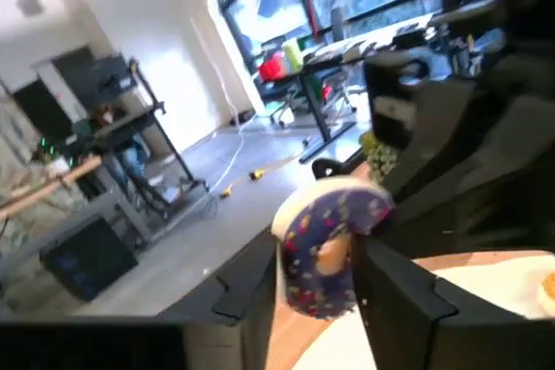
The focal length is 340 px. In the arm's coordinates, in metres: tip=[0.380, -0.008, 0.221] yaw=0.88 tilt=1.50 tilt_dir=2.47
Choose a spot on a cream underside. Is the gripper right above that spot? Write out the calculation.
Cream underside: at (295, 207)
Where the gripper would land: (317, 252)
Gap right in the image ≈ -0.001 m
Gap up in the image ≈ -0.001 m
Image right, in the arm's axes = (cos(yaw), sin(yaw)) = (cos(0.88), sin(0.88)) = (0.637, 0.771)
Image up, in the arm's axes = (-sin(yaw), cos(yaw)) = (-0.771, 0.637)
Move = gap right × image right + gap up × image up = -0.001 × (0.637, 0.771) + (-0.001) × (-0.771, 0.637) = (0.000, -0.001) m
Goal = tip + move = (0.380, -0.008) + (0.000, -0.001) = (0.380, -0.009) m
Length of the move = √(0.000² + (-0.001)²) = 0.001 m
Lined up (within 0.02 m)? 0.001 < 0.02, so yes
